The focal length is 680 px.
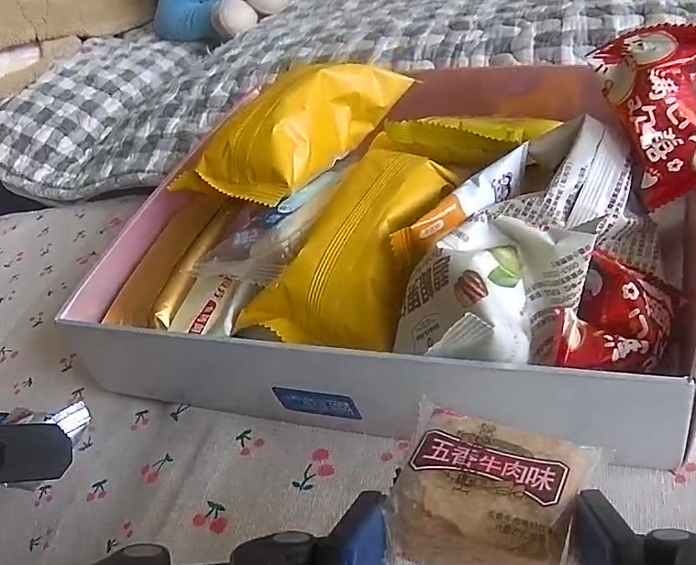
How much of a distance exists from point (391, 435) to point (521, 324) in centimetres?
6.3

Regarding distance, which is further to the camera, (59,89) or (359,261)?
(59,89)

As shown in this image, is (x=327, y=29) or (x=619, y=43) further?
(x=327, y=29)

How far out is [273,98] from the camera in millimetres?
304

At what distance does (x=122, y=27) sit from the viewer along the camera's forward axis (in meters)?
0.80

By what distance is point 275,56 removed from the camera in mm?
483

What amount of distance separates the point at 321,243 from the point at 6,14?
0.69 m

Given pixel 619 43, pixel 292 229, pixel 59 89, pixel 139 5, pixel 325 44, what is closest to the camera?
pixel 619 43

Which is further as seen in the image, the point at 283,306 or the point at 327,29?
the point at 327,29

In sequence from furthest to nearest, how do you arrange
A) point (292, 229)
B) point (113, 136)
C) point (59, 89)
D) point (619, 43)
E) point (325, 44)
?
point (59, 89)
point (113, 136)
point (325, 44)
point (292, 229)
point (619, 43)

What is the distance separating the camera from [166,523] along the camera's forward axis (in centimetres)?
22.9

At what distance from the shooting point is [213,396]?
26.4 centimetres

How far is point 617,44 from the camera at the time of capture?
0.24 meters

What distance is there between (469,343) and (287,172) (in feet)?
0.39

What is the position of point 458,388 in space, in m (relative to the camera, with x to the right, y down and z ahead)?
(0.033, 0.032, 0.203)

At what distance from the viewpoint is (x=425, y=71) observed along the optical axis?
0.35 meters

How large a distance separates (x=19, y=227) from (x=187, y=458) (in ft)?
1.14

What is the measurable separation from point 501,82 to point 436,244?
156 millimetres

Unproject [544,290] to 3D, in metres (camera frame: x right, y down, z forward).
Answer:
(0.063, 0.002, 0.213)

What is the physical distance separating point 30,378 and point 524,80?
0.994ft

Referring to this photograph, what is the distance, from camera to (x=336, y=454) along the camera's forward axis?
23.6cm

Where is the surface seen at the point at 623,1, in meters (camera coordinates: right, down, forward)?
(0.168, -0.187, 0.389)

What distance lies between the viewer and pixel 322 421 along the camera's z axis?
24.4 centimetres
